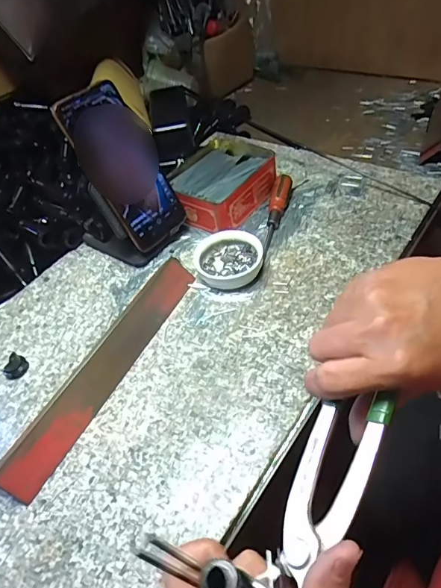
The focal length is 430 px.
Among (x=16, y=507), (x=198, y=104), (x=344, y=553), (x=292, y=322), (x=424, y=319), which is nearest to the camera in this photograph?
(x=344, y=553)

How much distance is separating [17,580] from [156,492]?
0.109 m

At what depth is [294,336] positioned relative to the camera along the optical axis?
406 mm

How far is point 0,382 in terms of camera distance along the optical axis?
426 mm

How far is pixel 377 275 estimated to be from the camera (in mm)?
258

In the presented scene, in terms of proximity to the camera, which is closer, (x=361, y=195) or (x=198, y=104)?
(x=361, y=195)

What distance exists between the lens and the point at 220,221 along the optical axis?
1.671ft

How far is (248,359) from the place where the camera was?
39.6 centimetres

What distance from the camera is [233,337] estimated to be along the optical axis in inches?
16.41

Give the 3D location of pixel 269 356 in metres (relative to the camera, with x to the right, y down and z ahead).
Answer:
(0.045, 0.057, 0.395)

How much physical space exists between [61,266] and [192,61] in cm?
44.6

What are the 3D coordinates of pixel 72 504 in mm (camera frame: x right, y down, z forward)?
(-114, 163, 331)

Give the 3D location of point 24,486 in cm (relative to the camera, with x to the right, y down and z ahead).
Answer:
(-15.4, 15.2, 33.9)

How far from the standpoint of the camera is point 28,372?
0.429m

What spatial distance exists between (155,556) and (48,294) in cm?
31.8

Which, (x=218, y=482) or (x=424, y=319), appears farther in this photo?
(x=218, y=482)

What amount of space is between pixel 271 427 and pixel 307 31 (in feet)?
2.970

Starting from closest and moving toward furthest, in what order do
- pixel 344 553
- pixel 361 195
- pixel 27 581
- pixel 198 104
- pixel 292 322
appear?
pixel 344 553 < pixel 27 581 < pixel 292 322 < pixel 361 195 < pixel 198 104

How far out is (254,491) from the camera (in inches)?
12.47

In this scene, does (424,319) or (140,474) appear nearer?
(424,319)

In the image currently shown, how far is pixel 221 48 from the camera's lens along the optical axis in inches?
32.89

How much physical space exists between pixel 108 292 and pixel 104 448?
0.188 metres

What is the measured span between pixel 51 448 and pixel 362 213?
1.352ft
